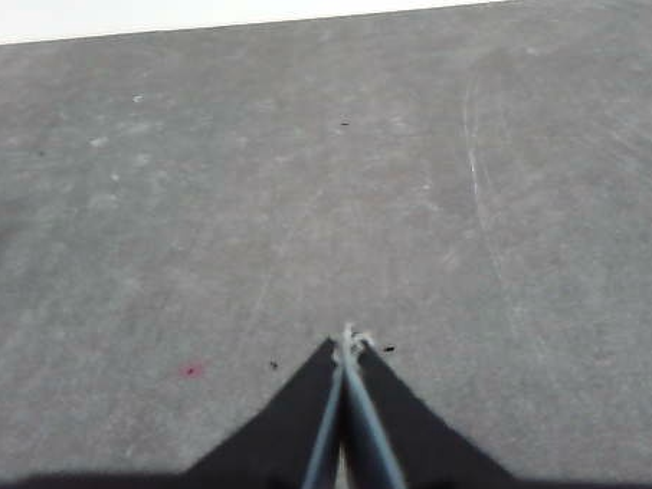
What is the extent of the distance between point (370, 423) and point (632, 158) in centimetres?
38.3

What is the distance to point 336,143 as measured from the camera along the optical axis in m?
0.47

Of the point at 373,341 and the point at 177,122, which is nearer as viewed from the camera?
the point at 373,341

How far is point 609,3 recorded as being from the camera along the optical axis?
0.69 metres

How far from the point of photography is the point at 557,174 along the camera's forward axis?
1.328 feet

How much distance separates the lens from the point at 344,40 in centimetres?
65.0

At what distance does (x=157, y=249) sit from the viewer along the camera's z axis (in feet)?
1.22

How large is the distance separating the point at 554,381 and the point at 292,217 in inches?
7.14

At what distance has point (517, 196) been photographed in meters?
0.39

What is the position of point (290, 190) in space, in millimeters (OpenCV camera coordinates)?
(-23, -35, 415)

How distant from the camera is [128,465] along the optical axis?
0.835ft

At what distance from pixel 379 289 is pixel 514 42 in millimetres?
389

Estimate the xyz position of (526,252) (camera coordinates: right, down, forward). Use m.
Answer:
(0.107, 0.004, 0.343)

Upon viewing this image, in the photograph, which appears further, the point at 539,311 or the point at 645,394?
the point at 539,311

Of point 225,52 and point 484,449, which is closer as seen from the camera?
point 484,449

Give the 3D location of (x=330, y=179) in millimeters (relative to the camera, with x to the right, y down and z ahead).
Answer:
(3, -43, 423)

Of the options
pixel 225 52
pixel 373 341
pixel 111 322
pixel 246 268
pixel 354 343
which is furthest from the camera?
pixel 225 52

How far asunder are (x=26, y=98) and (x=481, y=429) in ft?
1.63

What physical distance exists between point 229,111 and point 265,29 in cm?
21.6

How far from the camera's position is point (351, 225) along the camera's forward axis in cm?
37.7

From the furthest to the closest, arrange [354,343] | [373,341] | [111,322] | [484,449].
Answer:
1. [111,322]
2. [373,341]
3. [484,449]
4. [354,343]

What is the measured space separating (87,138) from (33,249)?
0.483 feet

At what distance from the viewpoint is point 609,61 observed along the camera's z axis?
0.56m
